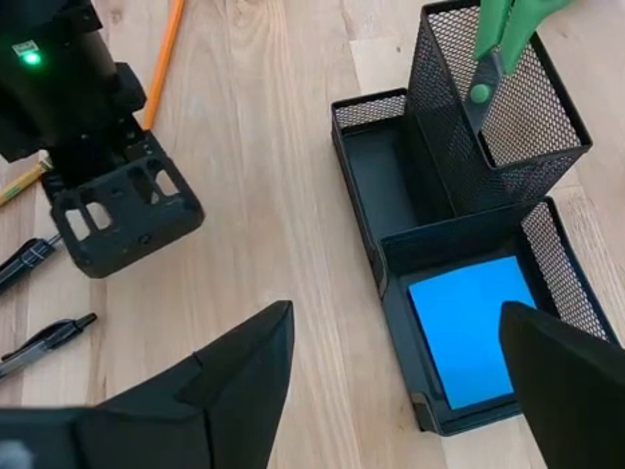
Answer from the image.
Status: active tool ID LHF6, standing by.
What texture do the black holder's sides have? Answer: The sides have a fine mesh texture.
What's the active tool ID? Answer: The active tool ID is LHF6.
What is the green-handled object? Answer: It is a pair of scissors.
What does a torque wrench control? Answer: It controls how much turning force is applied to a bolt or nut.
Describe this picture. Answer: A black desk organiser holding scissors and blue paper sits on a light wooden surface, with pens and pencils to the left and dark gripper parts in view.
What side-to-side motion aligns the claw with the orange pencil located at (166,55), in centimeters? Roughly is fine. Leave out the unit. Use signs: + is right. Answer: -15
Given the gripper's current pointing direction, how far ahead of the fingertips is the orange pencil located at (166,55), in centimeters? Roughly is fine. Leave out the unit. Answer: 26
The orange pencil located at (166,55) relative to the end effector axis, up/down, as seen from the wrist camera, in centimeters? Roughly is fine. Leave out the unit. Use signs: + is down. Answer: -7
